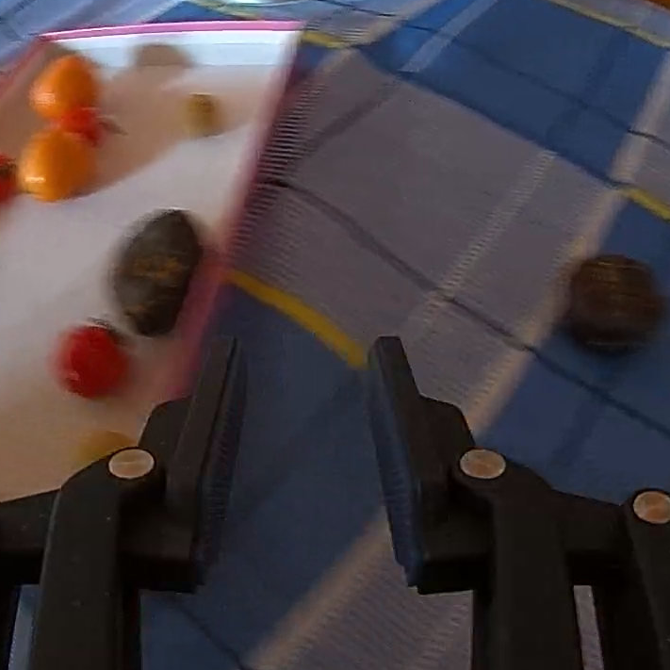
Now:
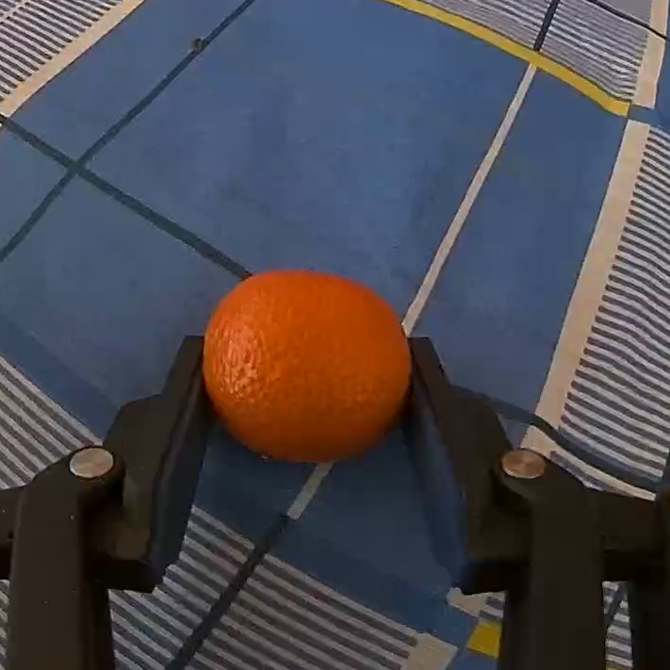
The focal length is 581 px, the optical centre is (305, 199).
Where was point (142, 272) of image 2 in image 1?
[662, 469]
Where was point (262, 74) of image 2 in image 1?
out of view
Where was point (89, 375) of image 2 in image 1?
hidden
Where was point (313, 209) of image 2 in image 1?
out of view
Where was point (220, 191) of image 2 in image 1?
out of view
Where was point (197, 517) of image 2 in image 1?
out of view
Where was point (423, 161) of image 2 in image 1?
out of view
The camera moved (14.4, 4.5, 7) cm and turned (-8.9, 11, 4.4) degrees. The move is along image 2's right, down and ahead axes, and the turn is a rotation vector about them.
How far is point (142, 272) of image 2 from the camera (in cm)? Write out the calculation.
In image 1: (662, 469)
Lens distortion: too large to triangulate
Estimated depth ~ 13.6 cm
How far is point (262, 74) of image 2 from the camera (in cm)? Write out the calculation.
In image 1: out of view, so can't triangulate
Estimated depth ~ 17.3 cm
